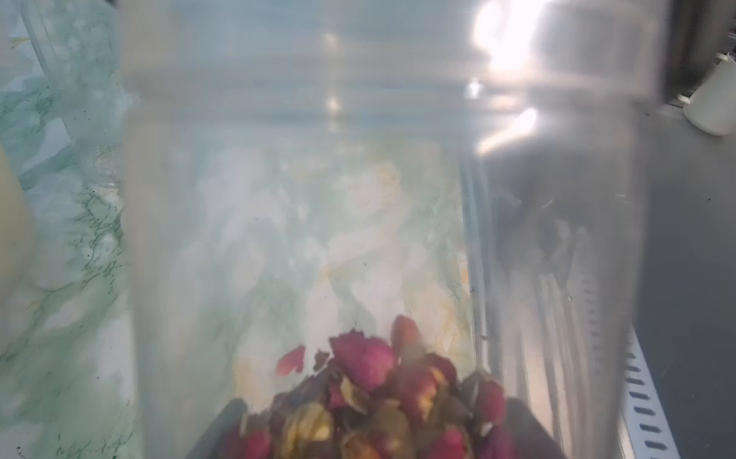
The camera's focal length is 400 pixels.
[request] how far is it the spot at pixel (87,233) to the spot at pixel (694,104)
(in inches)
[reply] The Euclidean distance from the spot at pixel (87,233) to the spot at pixel (694,104) measures 34.0 inches.
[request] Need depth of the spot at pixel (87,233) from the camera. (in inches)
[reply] The spot at pixel (87,233) has a depth from the camera of 12.6 inches.
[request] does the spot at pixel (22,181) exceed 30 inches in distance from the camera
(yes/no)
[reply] No.
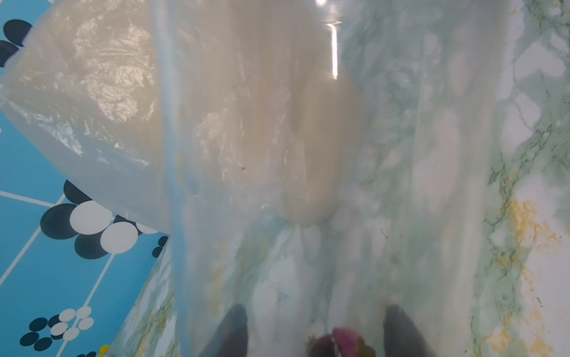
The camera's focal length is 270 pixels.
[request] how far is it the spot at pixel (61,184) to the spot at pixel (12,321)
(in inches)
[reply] The Euclidean distance from the spot at pixel (61,184) to the spot at pixel (12,321) measures 8.1 inches.
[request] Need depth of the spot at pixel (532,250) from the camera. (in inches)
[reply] The spot at pixel (532,250) has a depth from the camera of 7.1 inches.
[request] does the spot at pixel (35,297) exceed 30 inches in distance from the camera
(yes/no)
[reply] No.
